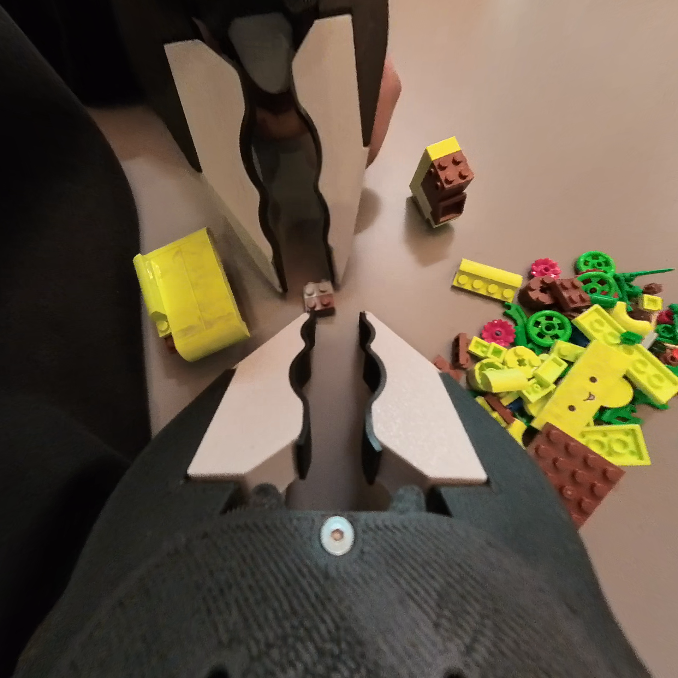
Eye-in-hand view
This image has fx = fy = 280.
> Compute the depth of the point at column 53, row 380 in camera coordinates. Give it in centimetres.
13 cm
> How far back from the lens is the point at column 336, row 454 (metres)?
0.14 m
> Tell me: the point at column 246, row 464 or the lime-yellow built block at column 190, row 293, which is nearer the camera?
the point at column 246, row 464
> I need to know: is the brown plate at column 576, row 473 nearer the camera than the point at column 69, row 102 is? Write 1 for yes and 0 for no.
1
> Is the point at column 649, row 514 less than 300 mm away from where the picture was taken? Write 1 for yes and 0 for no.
1
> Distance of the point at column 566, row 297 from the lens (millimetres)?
140 mm
